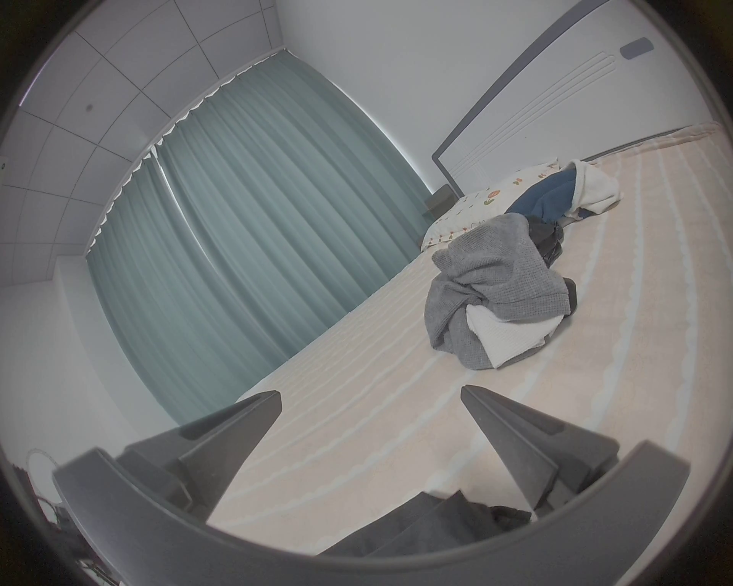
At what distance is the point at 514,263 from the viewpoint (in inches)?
7.47

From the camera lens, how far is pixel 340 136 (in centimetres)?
132.0

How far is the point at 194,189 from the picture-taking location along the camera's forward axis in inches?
46.96

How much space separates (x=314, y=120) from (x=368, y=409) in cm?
192.3

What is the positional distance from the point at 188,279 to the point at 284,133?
4.631ft

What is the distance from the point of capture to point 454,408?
19.5 cm

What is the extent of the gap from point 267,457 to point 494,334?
484mm

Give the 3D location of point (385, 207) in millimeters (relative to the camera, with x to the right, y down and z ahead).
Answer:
(152, -654, 1433)

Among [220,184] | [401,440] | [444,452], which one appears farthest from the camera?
[220,184]

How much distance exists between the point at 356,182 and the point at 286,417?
1494mm

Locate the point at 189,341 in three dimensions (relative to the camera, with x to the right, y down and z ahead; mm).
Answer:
(-1502, 408, 1306)

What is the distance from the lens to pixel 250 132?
3.936ft

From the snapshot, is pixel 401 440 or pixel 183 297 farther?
pixel 183 297

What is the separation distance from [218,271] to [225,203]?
0.527 metres

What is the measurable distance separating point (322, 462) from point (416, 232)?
1541mm

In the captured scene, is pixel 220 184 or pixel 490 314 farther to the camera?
pixel 220 184

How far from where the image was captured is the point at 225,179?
1.223 metres

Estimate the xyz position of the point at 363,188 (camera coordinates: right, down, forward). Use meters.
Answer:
(-0.017, -0.794, 1.391)

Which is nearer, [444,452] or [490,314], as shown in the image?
[444,452]

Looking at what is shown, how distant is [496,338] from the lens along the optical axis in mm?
199

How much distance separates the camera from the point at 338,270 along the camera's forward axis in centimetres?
141.3

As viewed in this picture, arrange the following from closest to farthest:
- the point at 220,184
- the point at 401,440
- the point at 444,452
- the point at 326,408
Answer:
the point at 444,452 → the point at 401,440 → the point at 326,408 → the point at 220,184

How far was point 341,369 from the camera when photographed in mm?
504
